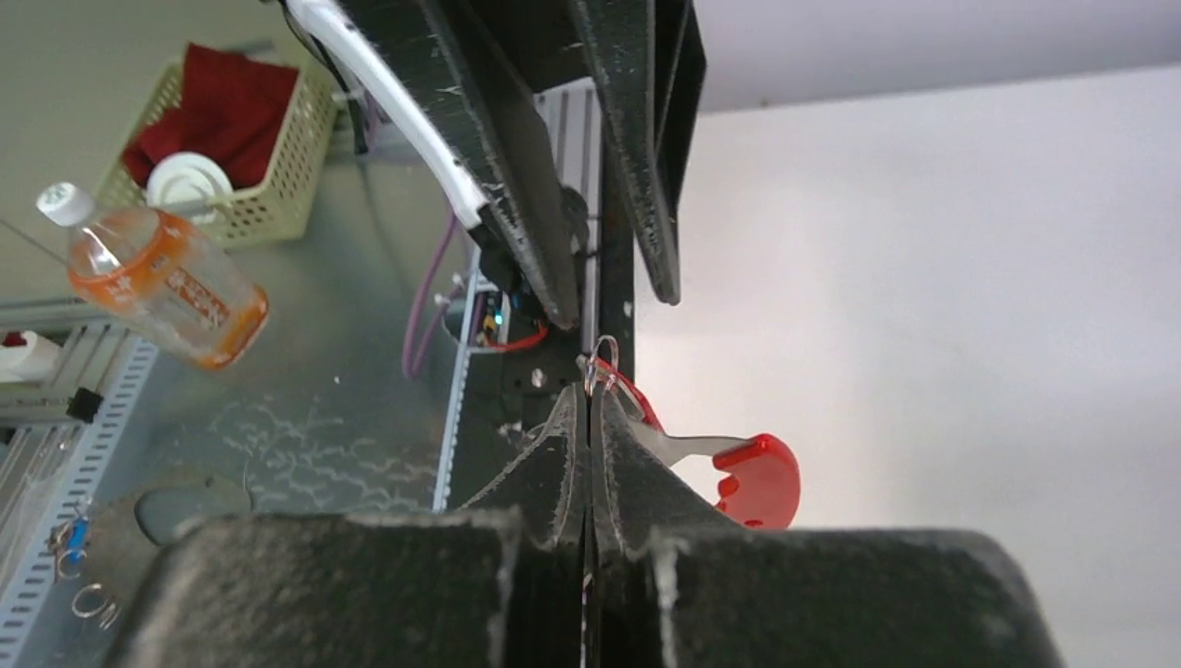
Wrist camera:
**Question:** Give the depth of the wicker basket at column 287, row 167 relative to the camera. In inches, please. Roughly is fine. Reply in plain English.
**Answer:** In this image, the depth of the wicker basket at column 287, row 167 is roughly 26 in.

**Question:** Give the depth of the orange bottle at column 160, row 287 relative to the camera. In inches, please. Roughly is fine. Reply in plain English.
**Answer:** In this image, the depth of the orange bottle at column 160, row 287 is roughly 20 in.

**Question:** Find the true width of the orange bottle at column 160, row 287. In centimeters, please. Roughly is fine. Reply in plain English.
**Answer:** The width across the orange bottle at column 160, row 287 works out to 9 cm.

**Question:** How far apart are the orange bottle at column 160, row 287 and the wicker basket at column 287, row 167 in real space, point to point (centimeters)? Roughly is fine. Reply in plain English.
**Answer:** Between the orange bottle at column 160, row 287 and the wicker basket at column 287, row 167, the distance is 21 cm.

